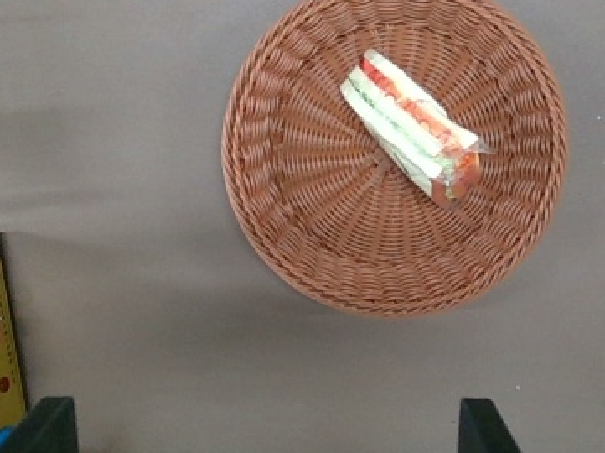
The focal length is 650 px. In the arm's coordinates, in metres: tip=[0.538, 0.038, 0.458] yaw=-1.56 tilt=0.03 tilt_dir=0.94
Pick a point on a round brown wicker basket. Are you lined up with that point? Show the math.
Round brown wicker basket: at (334, 217)
Spot straight below the gripper: (316, 185)
Offset right in the image ≈ 0.016 m
Offset up in the image ≈ -0.029 m
Image right, in the arm's axes = (cos(yaw), sin(yaw)) = (cos(-1.56), sin(-1.56)) = (0.011, -1.000)
Image up, in the arm's axes = (-sin(yaw), cos(yaw)) = (1.000, 0.011)
Move = offset right × image right + offset up × image up = 0.016 × (0.011, -1.000) + (-0.029) × (1.000, 0.011) = (-0.029, -0.016) m
Target = tip + move = (0.538, 0.038) + (-0.029, -0.016) = (0.509, 0.022) m
Length of the move = √((-0.029)² + (-0.016)²) = 0.033 m
Lined up (within 0.02 m)? 0.033 ≥ 0.02, so no
